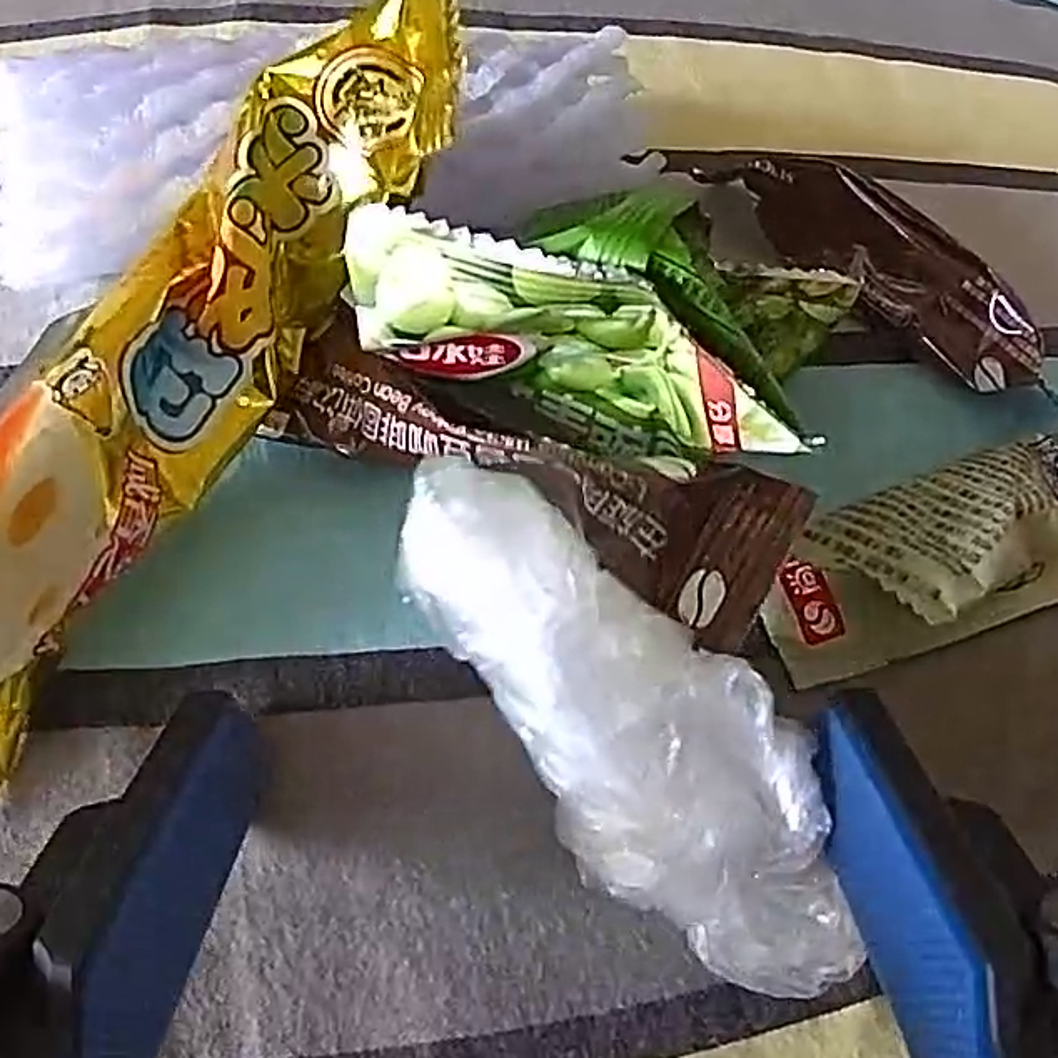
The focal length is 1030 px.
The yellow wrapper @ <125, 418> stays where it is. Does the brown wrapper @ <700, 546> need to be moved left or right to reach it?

left

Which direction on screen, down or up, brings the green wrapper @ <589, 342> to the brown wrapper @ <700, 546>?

down

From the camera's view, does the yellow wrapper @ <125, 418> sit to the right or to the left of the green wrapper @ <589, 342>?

left

